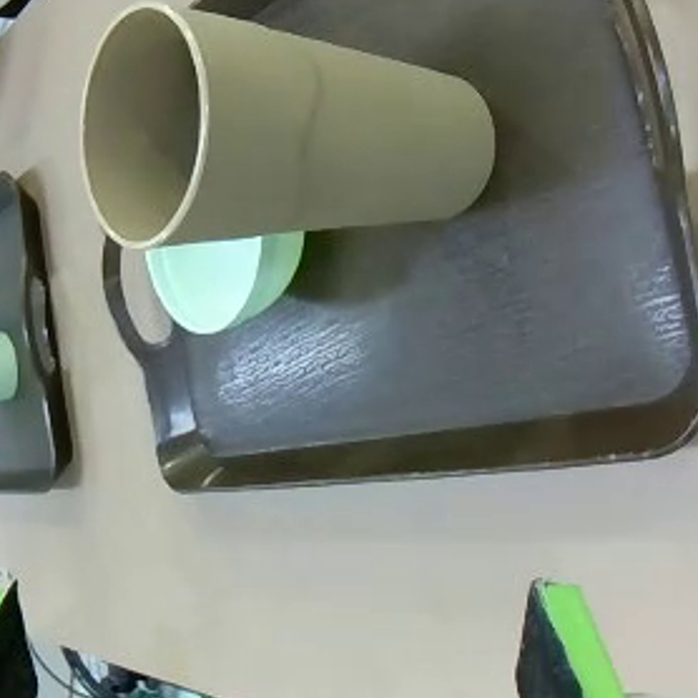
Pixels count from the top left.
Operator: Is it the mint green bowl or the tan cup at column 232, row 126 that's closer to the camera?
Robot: the tan cup
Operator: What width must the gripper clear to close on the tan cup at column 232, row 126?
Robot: about 6.8 cm
